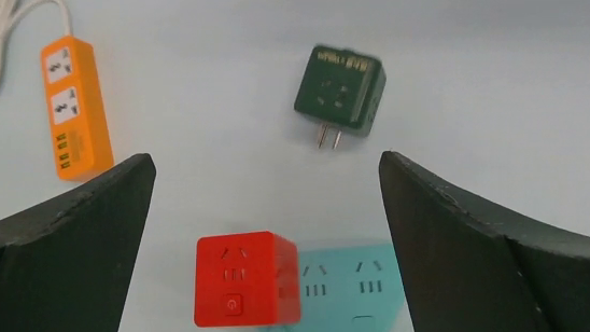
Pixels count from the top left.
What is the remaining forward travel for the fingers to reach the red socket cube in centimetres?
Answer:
About 1.5 cm.
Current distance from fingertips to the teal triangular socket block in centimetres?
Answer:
About 20.3 cm.
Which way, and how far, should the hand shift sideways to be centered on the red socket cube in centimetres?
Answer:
Left 1.2 cm.
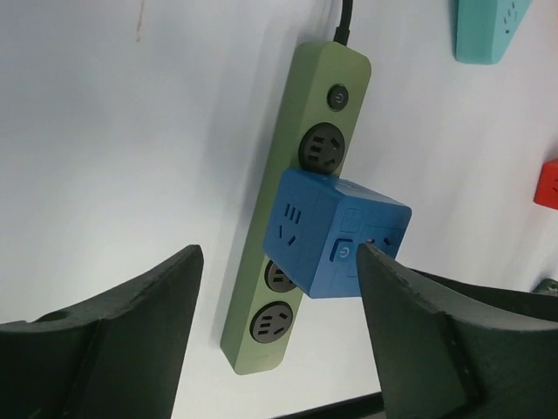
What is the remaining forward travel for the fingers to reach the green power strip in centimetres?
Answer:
About 11.3 cm.
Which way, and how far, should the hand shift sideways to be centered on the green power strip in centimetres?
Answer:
Right 2.9 cm.
